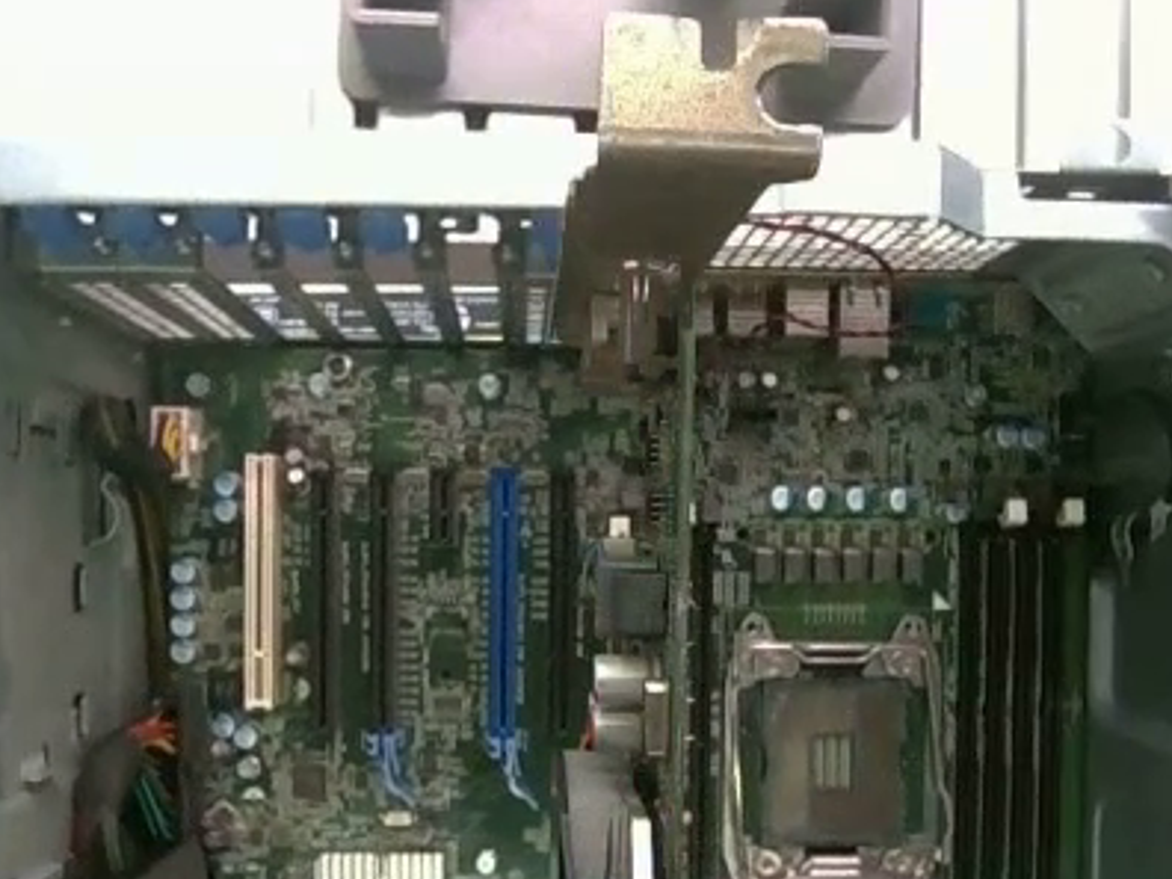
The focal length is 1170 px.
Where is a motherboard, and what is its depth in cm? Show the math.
Pixel: (427, 590)
Edges: (173, 665), (1081, 665)
Size in the image = 1081 - 173 = 908 px
Physical size ~ 31.7 cm
Depth = focal length * physical size / size in the image = 1170 * 31.7 / 908 = 40.8 cm
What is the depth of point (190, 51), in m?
0.417
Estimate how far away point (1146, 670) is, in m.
0.378
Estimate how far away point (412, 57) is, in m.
0.401
